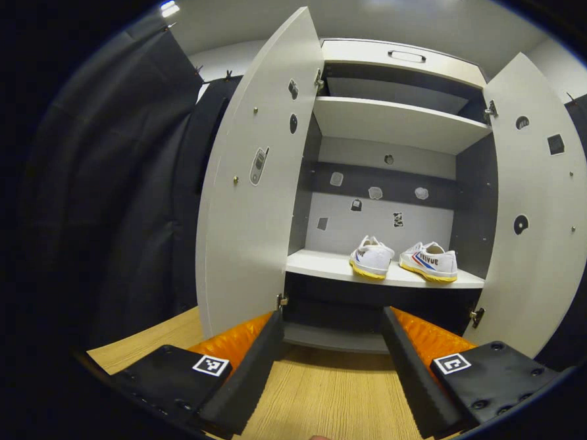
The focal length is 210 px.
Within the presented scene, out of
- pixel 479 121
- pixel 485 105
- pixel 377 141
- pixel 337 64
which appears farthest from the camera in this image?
pixel 377 141

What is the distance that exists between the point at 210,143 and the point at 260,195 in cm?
87.3

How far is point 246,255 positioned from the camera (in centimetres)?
26.9

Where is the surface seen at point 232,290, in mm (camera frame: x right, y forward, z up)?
(-78, 240, -97)

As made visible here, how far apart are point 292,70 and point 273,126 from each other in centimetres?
13.9

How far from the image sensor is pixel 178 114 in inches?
31.78

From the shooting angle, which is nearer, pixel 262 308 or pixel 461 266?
pixel 262 308

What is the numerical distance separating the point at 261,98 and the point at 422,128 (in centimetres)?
48.5

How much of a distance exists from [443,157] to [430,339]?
0.74 m

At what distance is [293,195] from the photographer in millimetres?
423

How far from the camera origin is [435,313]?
0.51m

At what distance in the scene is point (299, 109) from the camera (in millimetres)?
357

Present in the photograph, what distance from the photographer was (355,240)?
2.219 feet

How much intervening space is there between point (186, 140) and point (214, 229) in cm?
95.0

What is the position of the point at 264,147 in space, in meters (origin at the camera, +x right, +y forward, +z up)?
(-0.042, 0.267, 0.109)

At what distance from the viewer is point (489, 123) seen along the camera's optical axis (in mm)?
297

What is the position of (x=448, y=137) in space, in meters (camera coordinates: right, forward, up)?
(0.446, 0.451, 0.286)

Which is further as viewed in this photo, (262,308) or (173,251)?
(173,251)

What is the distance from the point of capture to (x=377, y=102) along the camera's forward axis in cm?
41.5

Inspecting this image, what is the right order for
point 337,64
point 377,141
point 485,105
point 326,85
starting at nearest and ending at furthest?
point 485,105 < point 337,64 < point 326,85 < point 377,141

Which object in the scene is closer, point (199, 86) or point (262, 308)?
point (262, 308)

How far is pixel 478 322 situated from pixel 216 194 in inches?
22.23

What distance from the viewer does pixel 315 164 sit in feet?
2.23
